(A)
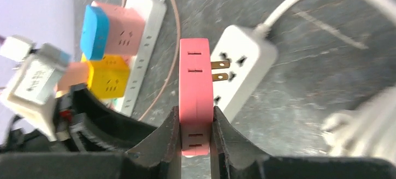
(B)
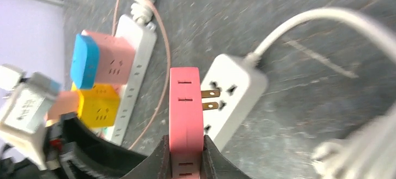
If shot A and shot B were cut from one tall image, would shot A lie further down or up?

down

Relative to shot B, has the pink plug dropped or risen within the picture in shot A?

risen

